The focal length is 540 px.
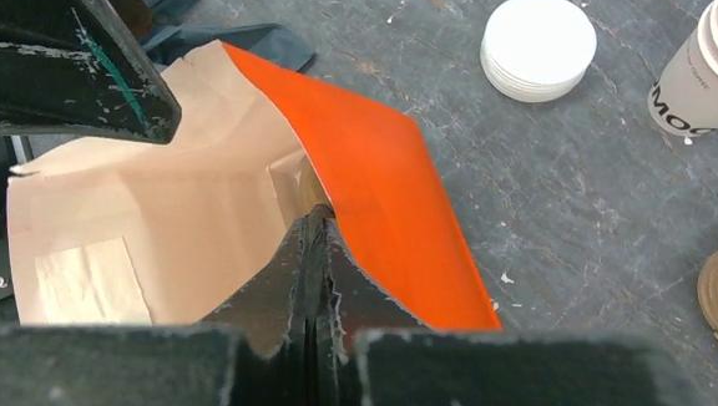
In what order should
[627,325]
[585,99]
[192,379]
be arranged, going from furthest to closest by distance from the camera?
1. [585,99]
2. [627,325]
3. [192,379]

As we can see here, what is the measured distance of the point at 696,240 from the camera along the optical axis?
0.466 m

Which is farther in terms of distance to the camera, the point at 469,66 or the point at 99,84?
the point at 469,66

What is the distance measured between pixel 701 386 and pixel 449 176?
0.249m

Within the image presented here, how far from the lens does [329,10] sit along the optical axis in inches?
20.93

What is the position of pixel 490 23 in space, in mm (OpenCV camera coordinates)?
(115, -158, 473)

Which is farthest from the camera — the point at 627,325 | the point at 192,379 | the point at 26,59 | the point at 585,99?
the point at 585,99

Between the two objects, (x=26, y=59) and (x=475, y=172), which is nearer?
(x=26, y=59)

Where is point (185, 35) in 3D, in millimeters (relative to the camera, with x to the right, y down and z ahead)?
(-165, -158, 489)

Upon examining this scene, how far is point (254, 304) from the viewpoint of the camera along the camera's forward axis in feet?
0.286

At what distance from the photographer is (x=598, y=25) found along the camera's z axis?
517 mm

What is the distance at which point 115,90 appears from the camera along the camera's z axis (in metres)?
0.139

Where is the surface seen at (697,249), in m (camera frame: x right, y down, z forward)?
(0.276, 0.038, 0.464)

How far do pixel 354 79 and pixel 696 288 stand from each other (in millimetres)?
337

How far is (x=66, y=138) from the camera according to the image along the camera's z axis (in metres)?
0.508

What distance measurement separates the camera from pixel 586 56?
459mm

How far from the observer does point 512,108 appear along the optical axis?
0.500 metres

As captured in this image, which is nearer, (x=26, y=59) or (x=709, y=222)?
(x=26, y=59)

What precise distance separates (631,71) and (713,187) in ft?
0.399

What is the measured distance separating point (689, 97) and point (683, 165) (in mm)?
76

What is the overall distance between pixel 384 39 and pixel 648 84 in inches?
9.61

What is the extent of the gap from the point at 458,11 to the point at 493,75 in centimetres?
8.8

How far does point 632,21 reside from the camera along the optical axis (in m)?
0.517
